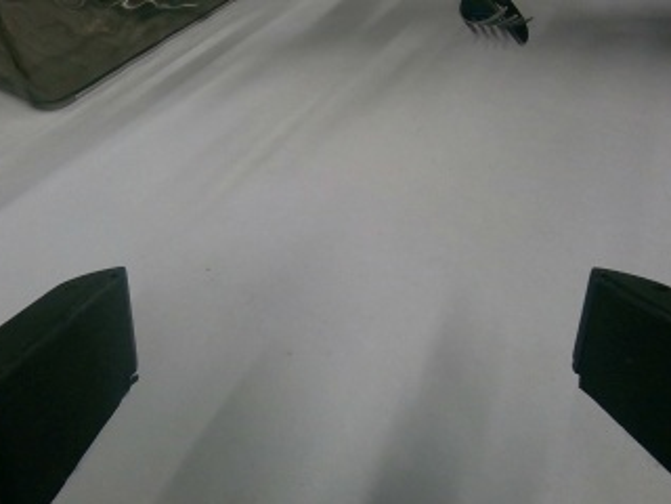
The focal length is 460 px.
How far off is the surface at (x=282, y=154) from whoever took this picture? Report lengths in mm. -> approximately 186 millimeters
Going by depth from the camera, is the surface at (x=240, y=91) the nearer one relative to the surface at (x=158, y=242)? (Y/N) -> N
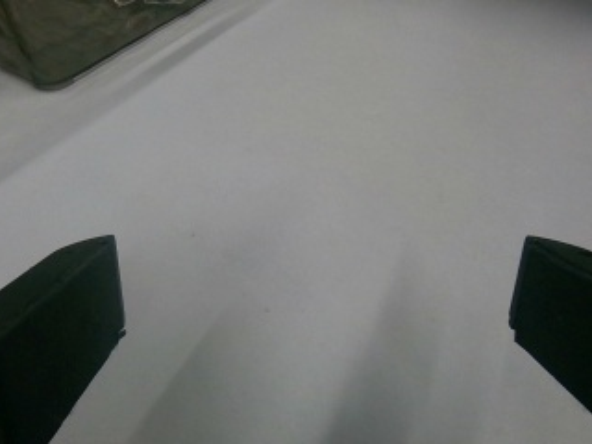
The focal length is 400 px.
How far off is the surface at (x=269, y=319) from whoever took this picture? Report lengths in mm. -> approximately 130 millimeters
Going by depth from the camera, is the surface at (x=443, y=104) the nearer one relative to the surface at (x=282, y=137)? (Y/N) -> N
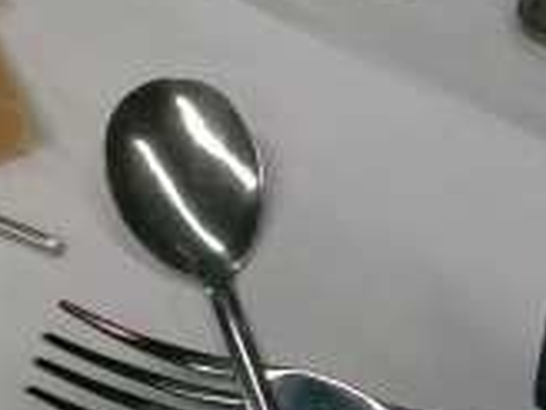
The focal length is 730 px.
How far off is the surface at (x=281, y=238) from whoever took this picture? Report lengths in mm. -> approximately 167 millimeters
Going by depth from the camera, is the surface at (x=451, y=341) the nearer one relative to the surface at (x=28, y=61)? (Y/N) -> Y
